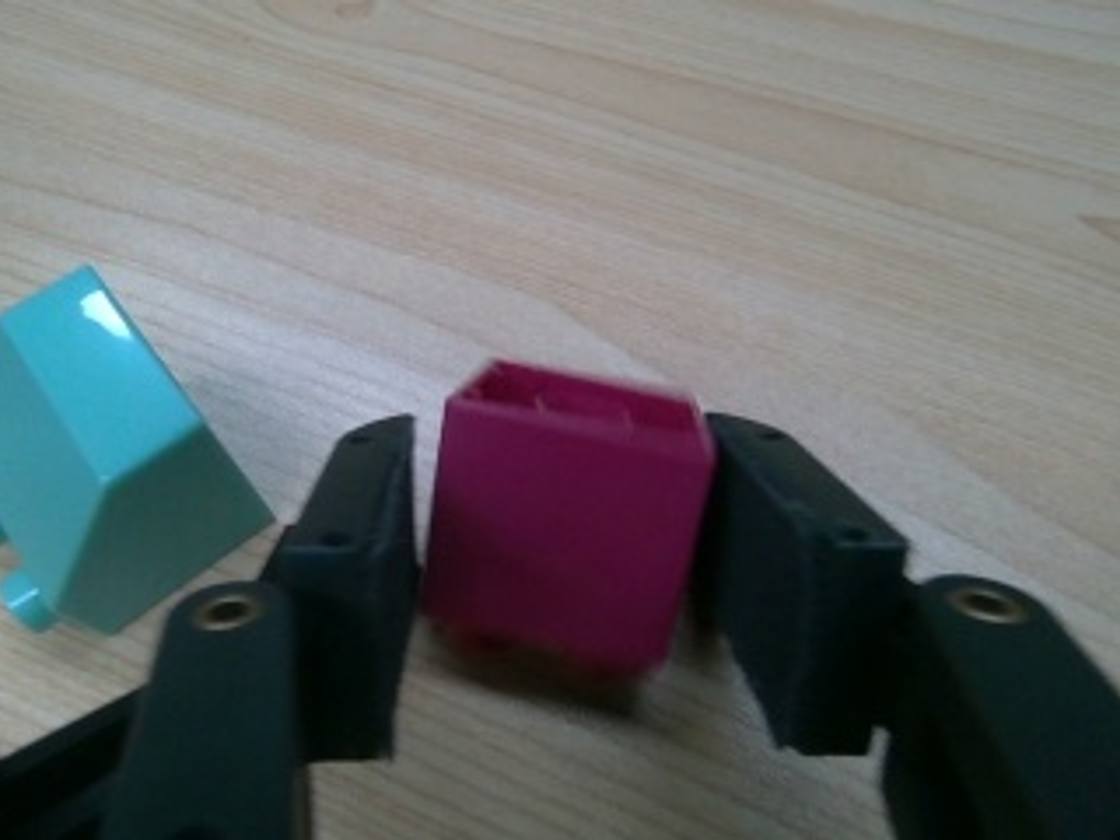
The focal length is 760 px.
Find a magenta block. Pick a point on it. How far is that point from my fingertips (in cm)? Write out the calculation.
Where the fingertips would meet: at (552, 465), depth ≈ 11.2 cm
Magenta block: at (565, 516), depth ≈ 8.2 cm
Ahead = object depth − fingertip depth = 8.2 − 11.2 = -3.0 cm
Right of the fingertips ≈ -0.1 cm
Down from the fingertips ≈ 0.4 cm
Straight-line distance = √(ahead² + right² + down²) = √((-3.0)² + (-0.1)² + 0.4²) = 3.0 cm
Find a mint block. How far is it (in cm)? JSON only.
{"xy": [103, 456], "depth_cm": 8.8}
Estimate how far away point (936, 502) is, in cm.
11.6
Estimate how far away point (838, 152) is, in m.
0.149
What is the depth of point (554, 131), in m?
0.154
